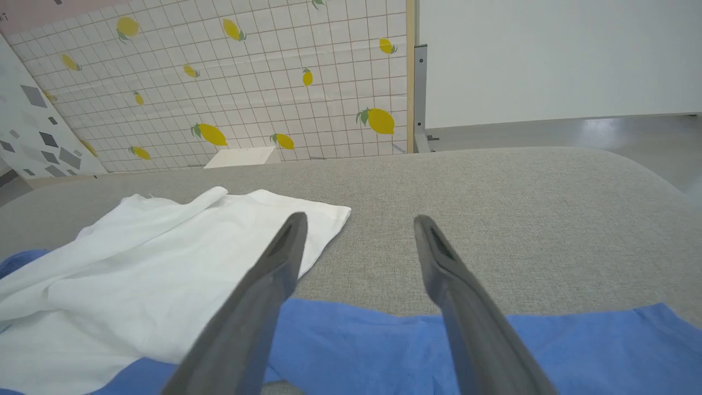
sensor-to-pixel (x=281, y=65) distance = 30.4 inches
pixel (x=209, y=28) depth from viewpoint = 28.6 inches
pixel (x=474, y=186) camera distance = 12.2 inches
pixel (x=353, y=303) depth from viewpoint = 8.3 inches
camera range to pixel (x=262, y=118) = 34.8 inches
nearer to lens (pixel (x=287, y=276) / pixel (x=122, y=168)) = pixel (x=287, y=276)
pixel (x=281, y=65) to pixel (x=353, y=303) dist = 29.6 inches
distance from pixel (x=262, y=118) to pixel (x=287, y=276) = 35.0 inches
